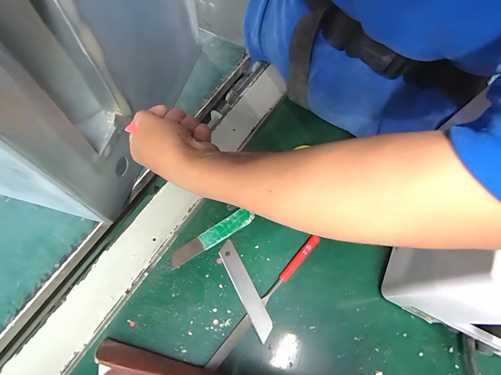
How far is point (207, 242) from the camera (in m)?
0.309
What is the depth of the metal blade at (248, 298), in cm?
28.9
